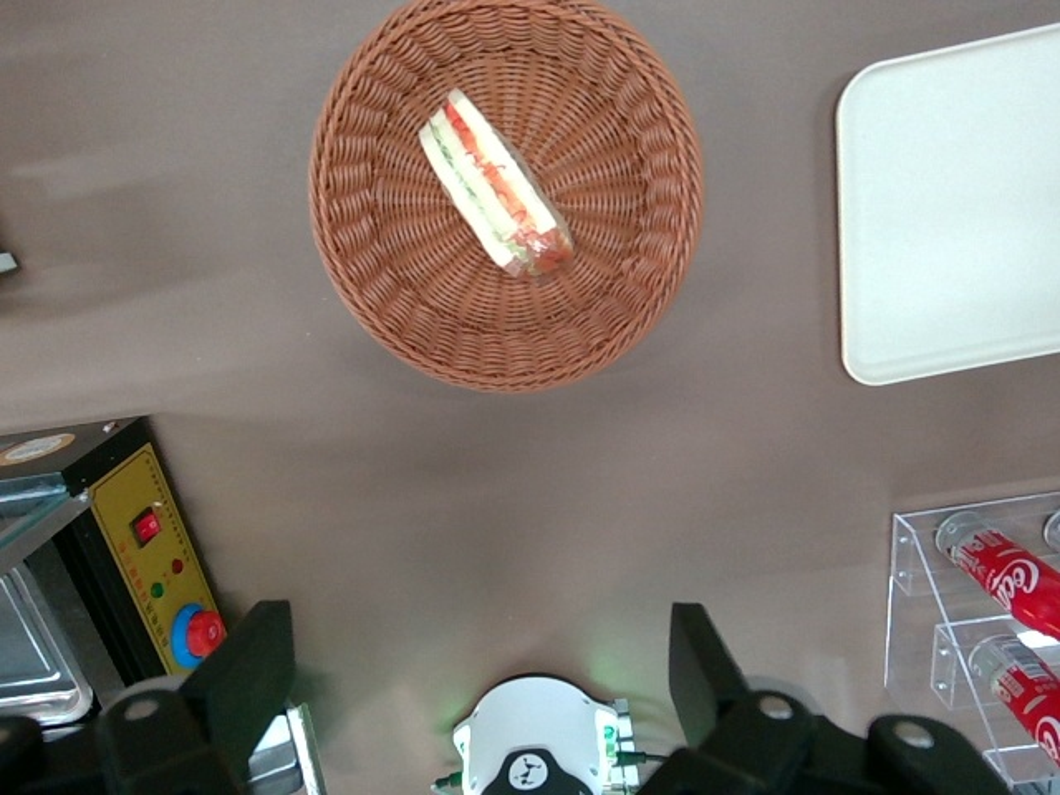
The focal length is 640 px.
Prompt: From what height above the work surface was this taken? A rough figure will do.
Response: The camera is at 55 centimeters.

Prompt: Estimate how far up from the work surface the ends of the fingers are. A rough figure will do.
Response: The drop is 42 centimeters.

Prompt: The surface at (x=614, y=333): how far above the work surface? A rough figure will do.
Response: It's 5 centimeters up.

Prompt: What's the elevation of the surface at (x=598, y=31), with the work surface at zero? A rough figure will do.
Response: Its height is 6 centimeters.

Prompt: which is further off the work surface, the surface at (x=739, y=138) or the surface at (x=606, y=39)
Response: The surface at (x=606, y=39) is higher.

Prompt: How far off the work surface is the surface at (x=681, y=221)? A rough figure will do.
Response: It's 6 centimeters up.

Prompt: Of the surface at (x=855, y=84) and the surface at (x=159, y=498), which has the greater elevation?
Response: It's the surface at (x=159, y=498).

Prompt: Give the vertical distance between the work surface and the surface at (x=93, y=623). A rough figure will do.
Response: Its height is 14 centimeters.

